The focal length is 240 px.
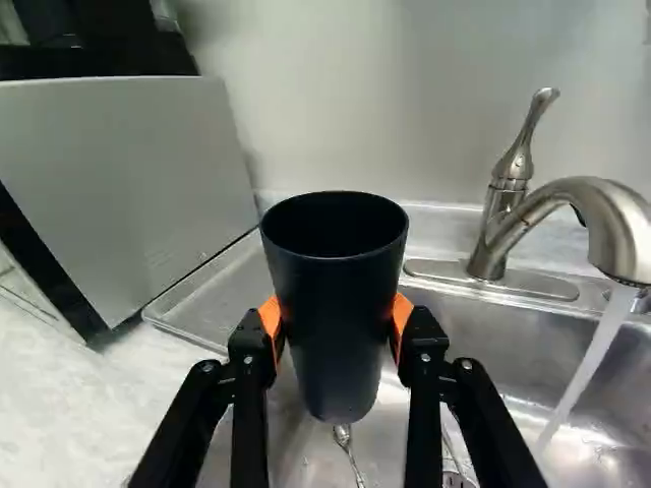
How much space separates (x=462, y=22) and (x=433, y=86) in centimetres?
8.3

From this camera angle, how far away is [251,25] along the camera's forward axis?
438mm

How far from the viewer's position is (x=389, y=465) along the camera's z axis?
37.8 centimetres

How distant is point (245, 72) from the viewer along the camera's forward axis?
486 millimetres

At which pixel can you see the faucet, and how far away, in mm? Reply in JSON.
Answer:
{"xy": [498, 219], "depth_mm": 327}

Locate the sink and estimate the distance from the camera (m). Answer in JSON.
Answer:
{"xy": [457, 325], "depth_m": 0.411}

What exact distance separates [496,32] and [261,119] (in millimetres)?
431

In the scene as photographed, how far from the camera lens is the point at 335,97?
45.0cm

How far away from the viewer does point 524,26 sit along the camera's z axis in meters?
0.318

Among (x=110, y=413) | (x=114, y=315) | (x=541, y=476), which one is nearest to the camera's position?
(x=541, y=476)

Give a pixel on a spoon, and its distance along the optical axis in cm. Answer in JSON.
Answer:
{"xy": [348, 451], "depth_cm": 39.0}

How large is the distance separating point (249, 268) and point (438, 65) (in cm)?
48.1

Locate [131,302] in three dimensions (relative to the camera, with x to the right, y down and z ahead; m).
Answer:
(-0.298, 0.071, 0.355)

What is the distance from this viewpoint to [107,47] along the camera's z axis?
299mm

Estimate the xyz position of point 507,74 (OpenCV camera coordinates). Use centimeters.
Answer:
(25.4, -26.5, 35.1)

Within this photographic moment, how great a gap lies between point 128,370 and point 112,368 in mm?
26

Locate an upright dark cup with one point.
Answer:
(342, 295)

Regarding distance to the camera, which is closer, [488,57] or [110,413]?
[110,413]

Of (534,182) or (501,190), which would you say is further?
(534,182)

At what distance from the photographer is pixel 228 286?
1.475 ft

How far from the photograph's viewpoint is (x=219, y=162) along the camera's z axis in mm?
458
